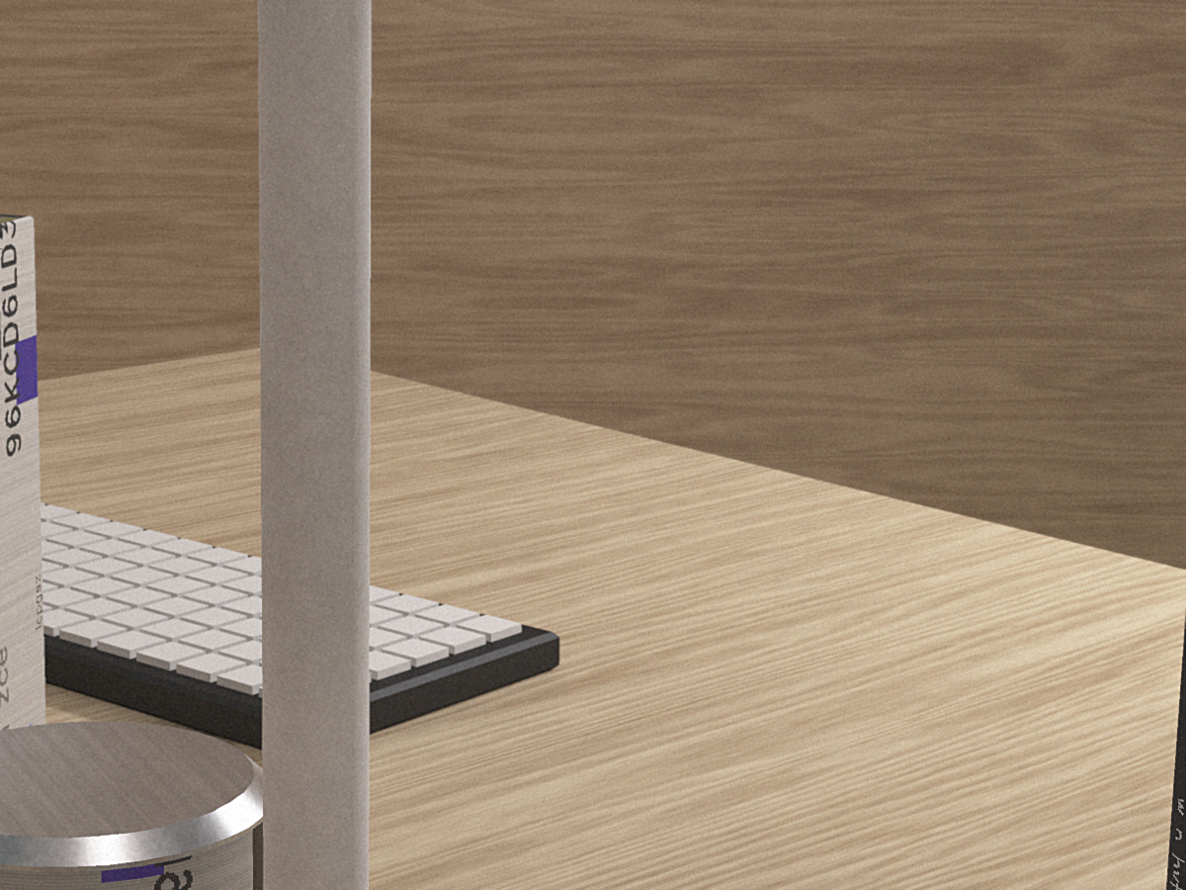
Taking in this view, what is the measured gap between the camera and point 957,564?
1.125 m

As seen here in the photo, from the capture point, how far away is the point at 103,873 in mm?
508

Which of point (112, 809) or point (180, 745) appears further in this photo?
point (180, 745)

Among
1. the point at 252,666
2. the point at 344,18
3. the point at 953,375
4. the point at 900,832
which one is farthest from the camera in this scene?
the point at 953,375

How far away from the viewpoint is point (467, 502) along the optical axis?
3.956 ft

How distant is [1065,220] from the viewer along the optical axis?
3.512 meters

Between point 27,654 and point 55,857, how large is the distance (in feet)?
0.927

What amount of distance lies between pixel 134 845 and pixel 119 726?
0.205 ft

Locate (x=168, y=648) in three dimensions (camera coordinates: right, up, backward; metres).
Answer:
(-0.141, -0.067, -0.936)

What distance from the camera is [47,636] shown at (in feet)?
3.138

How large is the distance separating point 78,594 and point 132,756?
0.452 m

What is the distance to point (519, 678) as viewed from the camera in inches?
37.81

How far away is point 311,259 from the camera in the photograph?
371 mm

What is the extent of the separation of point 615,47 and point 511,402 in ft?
1.482

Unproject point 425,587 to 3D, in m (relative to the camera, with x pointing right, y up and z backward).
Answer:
(-0.064, -0.054, -1.075)

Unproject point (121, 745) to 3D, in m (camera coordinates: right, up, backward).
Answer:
(-0.094, -0.059, -0.559)

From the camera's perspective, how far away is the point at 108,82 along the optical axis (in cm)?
332.4

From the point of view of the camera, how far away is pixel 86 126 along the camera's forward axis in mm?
3332

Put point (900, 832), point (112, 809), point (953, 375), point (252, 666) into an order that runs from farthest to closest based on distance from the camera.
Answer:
1. point (953, 375)
2. point (252, 666)
3. point (900, 832)
4. point (112, 809)

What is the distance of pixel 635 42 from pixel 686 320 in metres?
0.349

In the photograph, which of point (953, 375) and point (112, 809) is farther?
point (953, 375)

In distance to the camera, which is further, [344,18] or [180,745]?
[180,745]

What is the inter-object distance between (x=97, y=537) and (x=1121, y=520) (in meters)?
2.683
